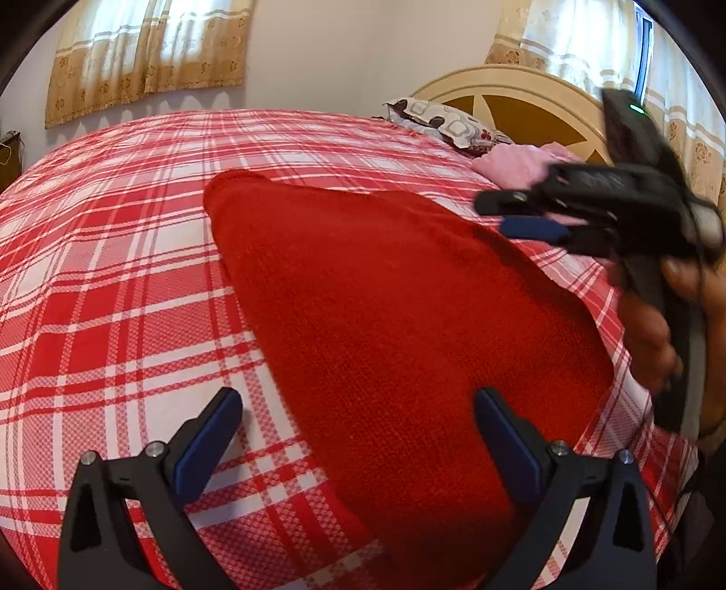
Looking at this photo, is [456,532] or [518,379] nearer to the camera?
[456,532]

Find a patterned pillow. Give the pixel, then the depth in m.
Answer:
(445, 120), 0.838 m

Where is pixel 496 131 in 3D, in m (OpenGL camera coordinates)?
(0.562, 0.705, -0.829)

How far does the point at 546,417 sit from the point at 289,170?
36.8 centimetres

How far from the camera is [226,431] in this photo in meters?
0.091

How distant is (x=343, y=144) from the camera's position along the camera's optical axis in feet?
1.649

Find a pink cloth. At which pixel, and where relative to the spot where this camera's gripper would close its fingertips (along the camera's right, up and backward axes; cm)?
(517, 161), offset (44.9, 44.2, -45.9)

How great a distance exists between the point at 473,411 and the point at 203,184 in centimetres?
32.8

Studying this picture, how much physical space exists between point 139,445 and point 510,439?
147 millimetres

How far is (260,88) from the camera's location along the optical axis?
1.349 meters

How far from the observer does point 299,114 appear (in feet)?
2.706

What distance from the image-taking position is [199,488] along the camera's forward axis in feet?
0.214

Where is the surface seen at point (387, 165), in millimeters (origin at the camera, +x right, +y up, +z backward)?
(58, 252, -440)

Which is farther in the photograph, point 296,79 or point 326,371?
point 296,79

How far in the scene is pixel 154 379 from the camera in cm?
10.9

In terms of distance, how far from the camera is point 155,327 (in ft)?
0.421

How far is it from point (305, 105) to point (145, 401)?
2130 millimetres

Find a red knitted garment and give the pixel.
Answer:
[386,295]

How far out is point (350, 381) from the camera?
10.7 centimetres

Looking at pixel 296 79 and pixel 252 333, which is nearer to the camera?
pixel 252 333

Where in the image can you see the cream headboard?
(522,86)
